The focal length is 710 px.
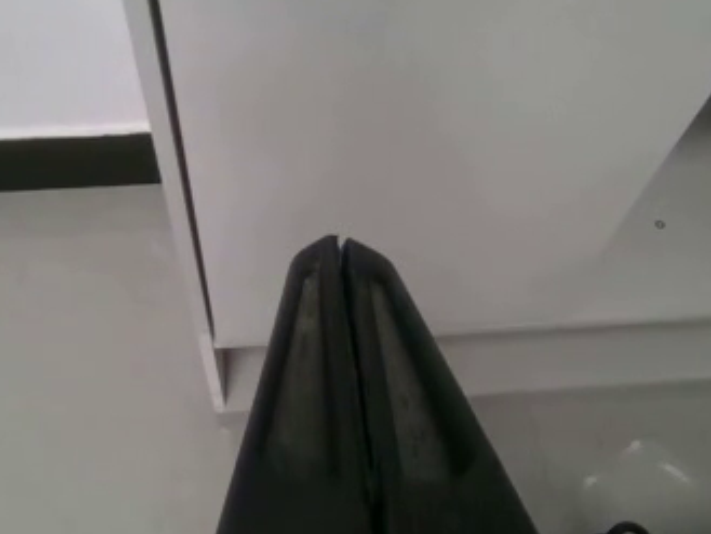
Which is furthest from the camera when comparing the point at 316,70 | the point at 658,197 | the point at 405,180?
the point at 658,197

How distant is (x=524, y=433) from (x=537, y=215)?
24.5cm

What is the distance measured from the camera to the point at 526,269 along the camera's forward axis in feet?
1.428

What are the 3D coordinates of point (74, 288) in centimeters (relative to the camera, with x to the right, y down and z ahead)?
(-24.4, 1.9, 59.0)

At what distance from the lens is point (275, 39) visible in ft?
0.908

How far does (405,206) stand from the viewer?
14.64 inches

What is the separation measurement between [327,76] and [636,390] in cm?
43.3

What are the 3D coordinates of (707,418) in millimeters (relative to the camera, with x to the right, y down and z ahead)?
(282, 123, 601)

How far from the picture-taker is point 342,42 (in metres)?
0.283

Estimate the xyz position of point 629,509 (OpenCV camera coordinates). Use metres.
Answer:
(0.204, 0.183, 0.551)

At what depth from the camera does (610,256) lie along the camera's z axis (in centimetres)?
51.0

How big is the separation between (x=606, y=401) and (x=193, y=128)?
1.427 feet

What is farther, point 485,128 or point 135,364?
point 135,364

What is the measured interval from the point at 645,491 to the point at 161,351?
15.52 inches

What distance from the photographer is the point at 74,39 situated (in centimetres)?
53.1

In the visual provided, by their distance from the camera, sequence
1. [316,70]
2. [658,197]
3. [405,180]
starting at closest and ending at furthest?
[316,70] < [405,180] < [658,197]

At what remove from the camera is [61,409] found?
53.2 centimetres

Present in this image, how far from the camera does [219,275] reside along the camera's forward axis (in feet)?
1.302

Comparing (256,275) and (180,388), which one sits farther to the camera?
(180,388)

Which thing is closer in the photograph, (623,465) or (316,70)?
(316,70)

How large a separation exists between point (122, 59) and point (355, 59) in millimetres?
330

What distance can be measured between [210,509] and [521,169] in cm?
33.0

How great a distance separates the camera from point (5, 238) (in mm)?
605
